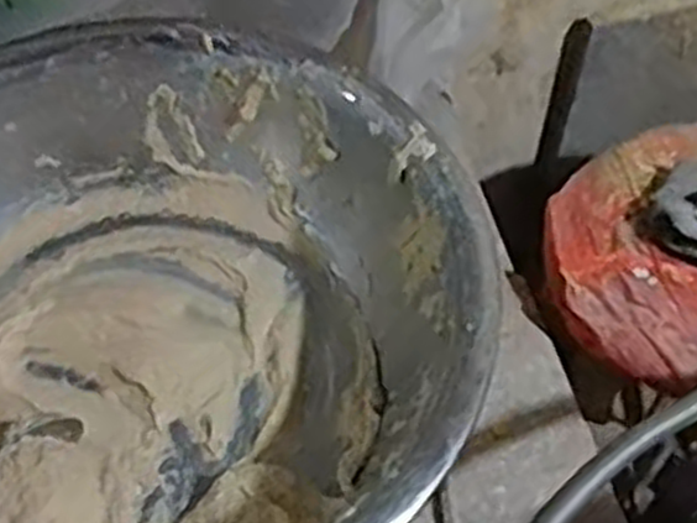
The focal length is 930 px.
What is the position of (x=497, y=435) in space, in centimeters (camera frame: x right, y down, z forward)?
(13.4, 16.0, 86.1)

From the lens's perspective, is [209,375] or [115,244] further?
[115,244]

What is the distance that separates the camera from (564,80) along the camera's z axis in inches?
44.41

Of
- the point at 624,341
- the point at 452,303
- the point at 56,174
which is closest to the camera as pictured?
the point at 452,303

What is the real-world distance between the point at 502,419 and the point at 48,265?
487 millimetres

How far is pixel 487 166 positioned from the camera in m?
1.22

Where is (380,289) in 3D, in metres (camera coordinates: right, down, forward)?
(0.028, 0.029, 0.910)

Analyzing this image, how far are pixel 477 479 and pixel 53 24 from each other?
1.905 ft

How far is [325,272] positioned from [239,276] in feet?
0.29

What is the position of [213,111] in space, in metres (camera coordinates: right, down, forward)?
(-0.140, -0.151, 0.963)

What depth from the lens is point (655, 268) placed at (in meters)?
0.90

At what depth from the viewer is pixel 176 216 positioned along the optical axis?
1.01m

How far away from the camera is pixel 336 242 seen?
3.142ft

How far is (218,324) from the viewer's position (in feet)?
3.01

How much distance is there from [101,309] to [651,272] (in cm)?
52.5

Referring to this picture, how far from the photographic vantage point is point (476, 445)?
85.7 cm

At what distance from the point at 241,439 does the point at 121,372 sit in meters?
0.14

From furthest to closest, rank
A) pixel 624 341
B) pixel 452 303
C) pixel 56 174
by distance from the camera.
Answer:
1. pixel 56 174
2. pixel 624 341
3. pixel 452 303

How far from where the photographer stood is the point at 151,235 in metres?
0.98

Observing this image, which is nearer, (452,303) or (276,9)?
(452,303)

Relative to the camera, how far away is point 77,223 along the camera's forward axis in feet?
3.26

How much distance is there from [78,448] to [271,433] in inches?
7.02
